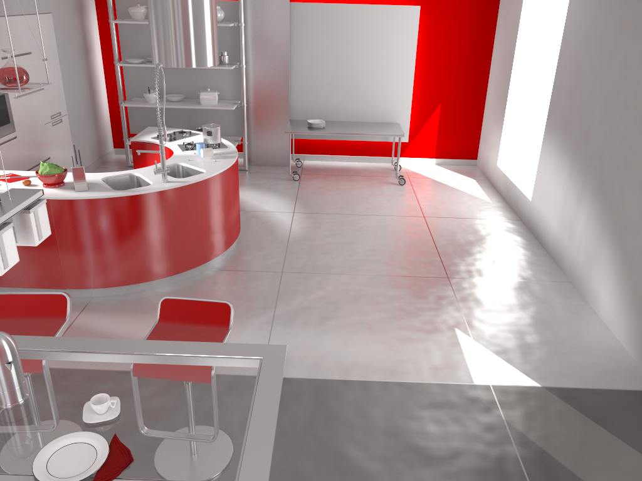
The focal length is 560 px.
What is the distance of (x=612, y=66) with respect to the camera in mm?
4398

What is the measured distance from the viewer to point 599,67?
461cm

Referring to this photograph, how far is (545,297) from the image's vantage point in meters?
4.74

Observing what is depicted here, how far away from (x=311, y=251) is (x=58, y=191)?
231 cm

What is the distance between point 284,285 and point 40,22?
13.9 feet

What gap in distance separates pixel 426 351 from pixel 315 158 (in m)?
4.94

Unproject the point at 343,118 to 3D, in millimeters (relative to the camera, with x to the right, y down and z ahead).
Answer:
(323, -1723, 7854)

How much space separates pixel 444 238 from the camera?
19.1 ft

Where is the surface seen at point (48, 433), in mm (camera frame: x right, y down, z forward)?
(-877, 623, 1790)

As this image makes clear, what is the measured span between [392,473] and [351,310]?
1.65m

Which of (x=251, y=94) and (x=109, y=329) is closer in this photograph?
(x=109, y=329)

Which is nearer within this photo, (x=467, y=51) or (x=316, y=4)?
(x=316, y=4)

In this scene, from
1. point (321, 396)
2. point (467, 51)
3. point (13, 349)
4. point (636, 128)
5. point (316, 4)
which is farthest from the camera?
point (467, 51)

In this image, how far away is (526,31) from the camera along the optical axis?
6.68 metres

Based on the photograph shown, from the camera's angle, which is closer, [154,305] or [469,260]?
[154,305]

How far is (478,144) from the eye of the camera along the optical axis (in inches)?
325

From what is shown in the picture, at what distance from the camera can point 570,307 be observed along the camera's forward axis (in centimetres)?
458

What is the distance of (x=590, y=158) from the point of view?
4719 millimetres

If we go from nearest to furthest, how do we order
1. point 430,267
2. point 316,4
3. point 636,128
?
1. point 636,128
2. point 430,267
3. point 316,4

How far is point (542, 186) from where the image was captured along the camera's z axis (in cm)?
577

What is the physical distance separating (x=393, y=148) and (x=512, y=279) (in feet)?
11.1

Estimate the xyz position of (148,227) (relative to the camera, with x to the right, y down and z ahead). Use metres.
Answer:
(-1.37, -0.10, 4.44)

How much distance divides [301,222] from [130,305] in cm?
226
